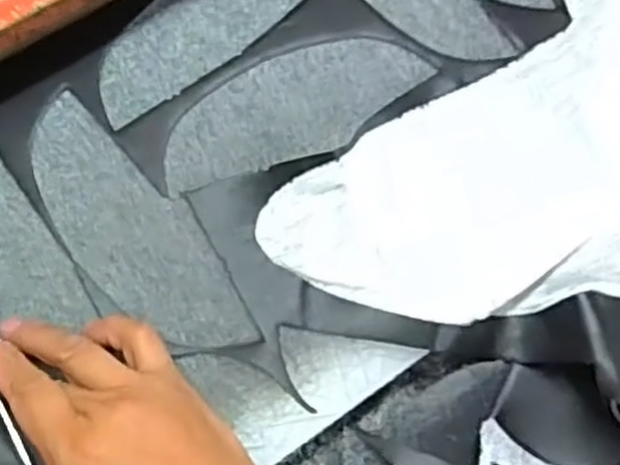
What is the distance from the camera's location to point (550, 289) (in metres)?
0.470

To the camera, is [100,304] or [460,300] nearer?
[100,304]

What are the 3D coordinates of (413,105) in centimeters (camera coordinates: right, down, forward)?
(5.6, -7.4, 47.2)

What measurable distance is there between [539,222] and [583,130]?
2.51 inches

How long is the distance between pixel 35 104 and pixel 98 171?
0.057m

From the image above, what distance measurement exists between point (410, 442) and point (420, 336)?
6.1cm

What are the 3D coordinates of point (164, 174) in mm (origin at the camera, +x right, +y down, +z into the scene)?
(-81, -32, 425)

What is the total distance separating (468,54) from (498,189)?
0.089 m

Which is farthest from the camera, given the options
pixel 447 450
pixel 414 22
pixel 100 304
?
pixel 414 22

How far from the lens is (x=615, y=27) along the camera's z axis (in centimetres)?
51.2

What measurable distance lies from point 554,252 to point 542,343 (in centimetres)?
4.9

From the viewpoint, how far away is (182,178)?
427mm

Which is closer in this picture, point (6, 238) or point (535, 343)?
point (6, 238)

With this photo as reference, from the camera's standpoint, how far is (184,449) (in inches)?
12.68

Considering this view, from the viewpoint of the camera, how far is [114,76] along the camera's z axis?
0.440 metres

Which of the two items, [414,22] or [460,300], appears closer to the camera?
[460,300]

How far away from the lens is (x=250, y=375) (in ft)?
1.287

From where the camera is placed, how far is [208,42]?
46.4 cm

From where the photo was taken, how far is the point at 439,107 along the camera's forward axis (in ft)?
1.557

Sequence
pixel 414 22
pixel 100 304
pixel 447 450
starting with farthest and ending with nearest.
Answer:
pixel 414 22, pixel 447 450, pixel 100 304

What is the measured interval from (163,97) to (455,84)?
171 millimetres

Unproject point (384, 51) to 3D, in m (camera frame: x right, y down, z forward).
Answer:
(0.041, -0.109, 0.484)

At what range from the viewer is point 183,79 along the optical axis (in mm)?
450
